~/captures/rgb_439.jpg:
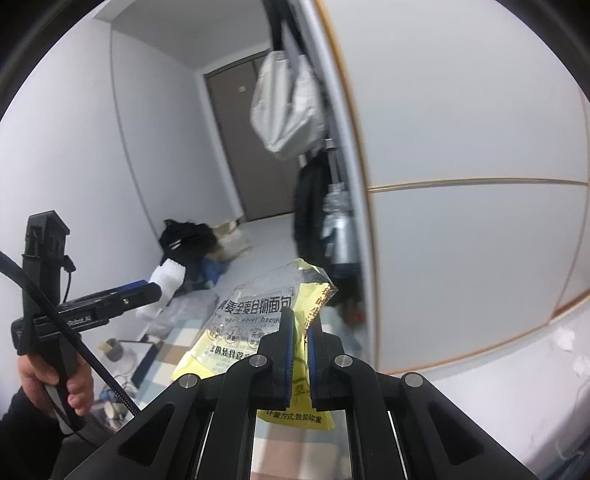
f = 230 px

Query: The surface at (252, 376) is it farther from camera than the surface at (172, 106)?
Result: nope
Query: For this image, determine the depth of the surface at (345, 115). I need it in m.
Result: Maybe 0.29 m.
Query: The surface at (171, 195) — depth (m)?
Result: Roughly 1.57 m from the viewpoint.
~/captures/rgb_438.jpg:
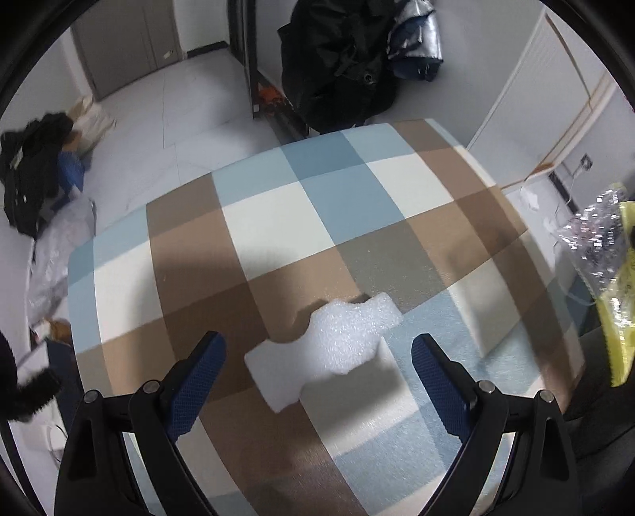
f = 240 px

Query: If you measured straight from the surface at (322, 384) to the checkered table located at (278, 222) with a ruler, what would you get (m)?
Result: They're about 0.11 m apart.
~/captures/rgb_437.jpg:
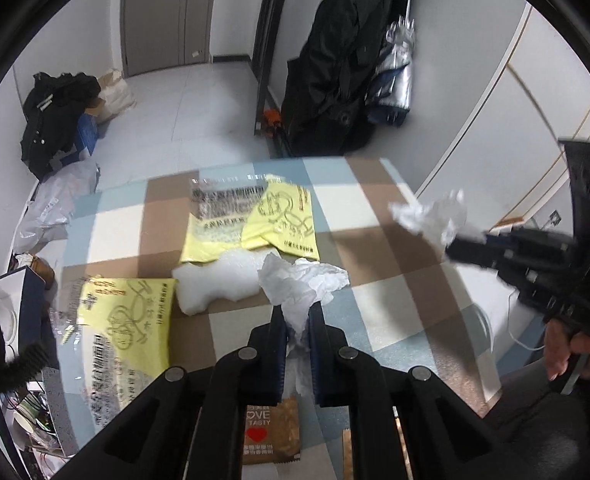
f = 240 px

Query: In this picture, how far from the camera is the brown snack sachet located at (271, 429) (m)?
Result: The depth is 0.13 m.
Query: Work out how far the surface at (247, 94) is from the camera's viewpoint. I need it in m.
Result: 1.27 m or so.
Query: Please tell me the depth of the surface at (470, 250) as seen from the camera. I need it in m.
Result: I'd say 0.13 m.
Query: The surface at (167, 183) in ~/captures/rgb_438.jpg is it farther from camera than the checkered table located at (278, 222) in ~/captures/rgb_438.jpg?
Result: yep
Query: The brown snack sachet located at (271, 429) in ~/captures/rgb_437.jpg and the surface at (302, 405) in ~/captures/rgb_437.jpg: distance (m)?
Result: Estimated: 0.03 m.
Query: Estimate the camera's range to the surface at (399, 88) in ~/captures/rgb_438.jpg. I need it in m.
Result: About 0.35 m.
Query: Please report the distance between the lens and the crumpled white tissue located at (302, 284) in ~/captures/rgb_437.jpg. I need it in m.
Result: Close to 0.13 m.
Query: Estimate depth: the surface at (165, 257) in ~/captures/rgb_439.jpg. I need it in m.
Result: 1.32 m, roughly.
